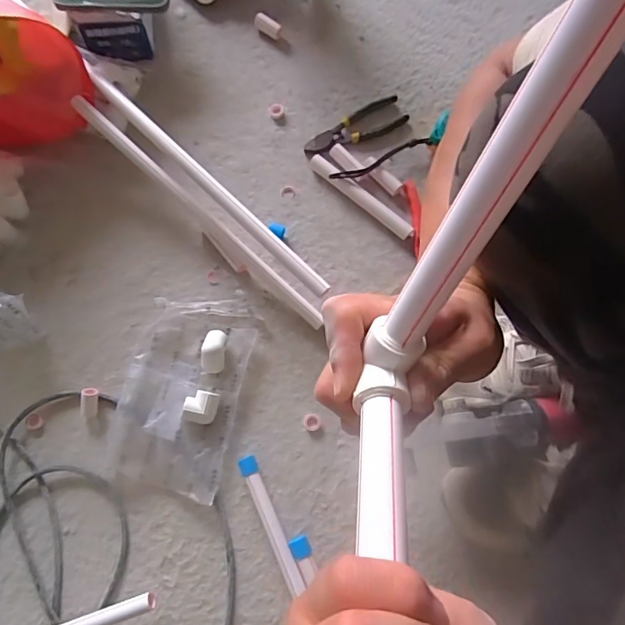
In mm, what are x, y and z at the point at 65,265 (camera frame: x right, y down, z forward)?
(-357, -65, 624)

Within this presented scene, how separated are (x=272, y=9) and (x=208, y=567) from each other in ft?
2.724

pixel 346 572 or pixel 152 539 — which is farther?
pixel 152 539

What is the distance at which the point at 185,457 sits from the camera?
1.805 feet

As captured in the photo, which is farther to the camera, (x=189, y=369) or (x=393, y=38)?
(x=393, y=38)

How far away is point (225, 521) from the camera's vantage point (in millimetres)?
542

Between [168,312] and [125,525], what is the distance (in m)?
0.277

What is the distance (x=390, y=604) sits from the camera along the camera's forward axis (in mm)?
143

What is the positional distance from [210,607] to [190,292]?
0.403m

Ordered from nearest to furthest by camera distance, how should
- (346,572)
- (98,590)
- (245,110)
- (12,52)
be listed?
1. (346,572)
2. (98,590)
3. (12,52)
4. (245,110)

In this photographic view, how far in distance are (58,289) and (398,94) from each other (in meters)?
0.582

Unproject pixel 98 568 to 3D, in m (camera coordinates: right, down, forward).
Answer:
(-0.267, 0.317, 0.517)

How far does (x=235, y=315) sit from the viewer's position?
0.611 m

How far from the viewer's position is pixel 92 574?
20.24 inches

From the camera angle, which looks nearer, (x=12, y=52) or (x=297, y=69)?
(x=12, y=52)

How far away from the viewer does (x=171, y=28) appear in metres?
0.728

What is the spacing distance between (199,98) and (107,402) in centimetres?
48.4

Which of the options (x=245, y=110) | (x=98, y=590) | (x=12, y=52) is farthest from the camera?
(x=245, y=110)

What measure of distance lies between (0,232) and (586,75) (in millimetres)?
702

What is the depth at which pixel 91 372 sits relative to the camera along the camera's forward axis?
0.581m

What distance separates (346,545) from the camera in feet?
1.753

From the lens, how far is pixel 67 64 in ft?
1.998

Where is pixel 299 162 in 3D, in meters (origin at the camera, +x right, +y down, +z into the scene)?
(-0.025, -0.221, 0.689)
